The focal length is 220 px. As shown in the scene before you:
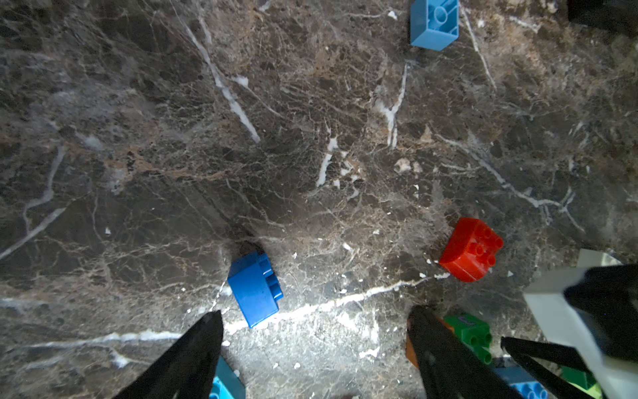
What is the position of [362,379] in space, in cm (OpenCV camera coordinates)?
(4.1, 14.4, 18.5)

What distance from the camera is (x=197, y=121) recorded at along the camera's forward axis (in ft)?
0.503

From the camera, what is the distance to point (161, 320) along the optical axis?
0.482ft

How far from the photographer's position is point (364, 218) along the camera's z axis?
0.611 feet

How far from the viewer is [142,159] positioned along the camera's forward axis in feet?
0.474

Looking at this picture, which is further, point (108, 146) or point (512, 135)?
point (512, 135)

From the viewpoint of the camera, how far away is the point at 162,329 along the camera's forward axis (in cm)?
14.7

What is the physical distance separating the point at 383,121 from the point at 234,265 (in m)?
0.158

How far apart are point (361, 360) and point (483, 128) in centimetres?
23.2

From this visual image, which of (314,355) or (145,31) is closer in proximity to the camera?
(145,31)

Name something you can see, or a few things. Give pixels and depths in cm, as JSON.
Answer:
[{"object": "dark blue brick", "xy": [255, 288], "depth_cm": 13.2}]

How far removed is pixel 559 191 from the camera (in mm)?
250

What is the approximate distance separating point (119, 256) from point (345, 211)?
15.5cm

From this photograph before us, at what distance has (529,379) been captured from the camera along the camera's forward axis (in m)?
0.215

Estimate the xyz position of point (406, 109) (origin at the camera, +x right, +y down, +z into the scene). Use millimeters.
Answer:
(83, -70, 198)

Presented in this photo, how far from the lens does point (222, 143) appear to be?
15.7 centimetres

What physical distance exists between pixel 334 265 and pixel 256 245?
6.3 centimetres
